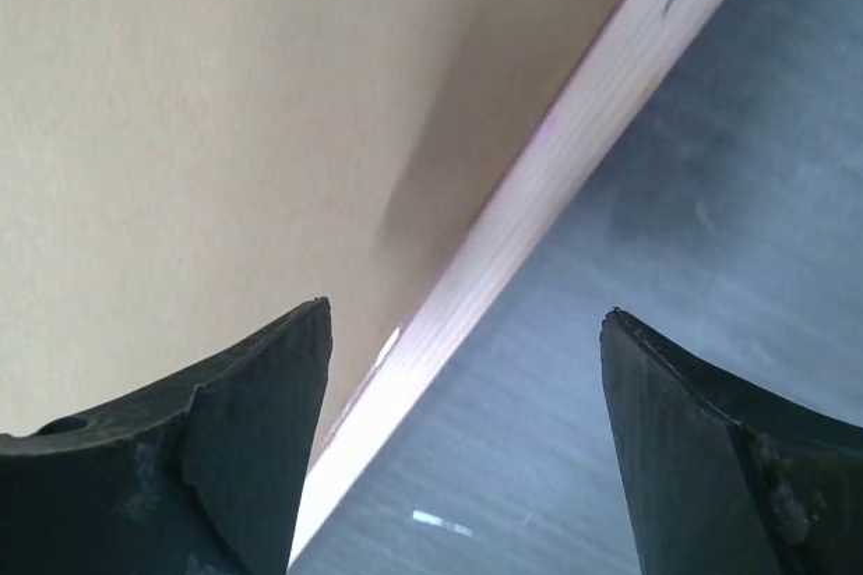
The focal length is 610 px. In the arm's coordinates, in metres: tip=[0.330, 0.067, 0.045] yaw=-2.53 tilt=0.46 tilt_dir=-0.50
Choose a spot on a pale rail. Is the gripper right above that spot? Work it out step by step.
Pale rail: at (534, 191)
Where the gripper would land: (487, 254)
Offset right in the image ≈ 0.012 m
Offset up in the image ≈ 0.021 m
Image right, in the arm's axes = (cos(yaw), sin(yaw)) = (cos(-2.53), sin(-2.53)) = (-0.819, -0.574)
Image up, in the arm's axes = (-sin(yaw), cos(yaw)) = (0.574, -0.819)
Move = offset right * image right + offset up * image up = 0.012 * (-0.819, -0.574) + 0.021 * (0.574, -0.819) = (0.002, -0.024) m
Goal = tip + move = (0.330, 0.067) + (0.002, -0.024) = (0.332, 0.043) m
Length of the move = sqrt(0.002^2 + (-0.024)^2) = 0.024 m
Lined up (within 0.02 m)? 0.024 >= 0.02, so no
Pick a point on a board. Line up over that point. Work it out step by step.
Board: at (157, 122)
Where the gripper would land: (487, 254)
Offset right in the image ≈ -0.105 m
Offset up in the image ≈ 0.033 m
Image right, in the arm's axes = (cos(yaw), sin(yaw)) = (cos(-2.53), sin(-2.53)) = (-0.819, -0.574)
Image up, in the arm's axes = (-sin(yaw), cos(yaw)) = (0.574, -0.819)
Move = offset right * image right + offset up * image up = -0.105 * (-0.819, -0.574) + 0.033 * (0.574, -0.819) = (0.105, 0.033) m
Goal = tip + move = (0.330, 0.067) + (0.105, 0.033) = (0.435, 0.100) m
Length of the move = sqrt(0.105^2 + 0.033^2) = 0.110 m
Lined up before the move (within 0.02 m)? 0.110 >= 0.02, so no
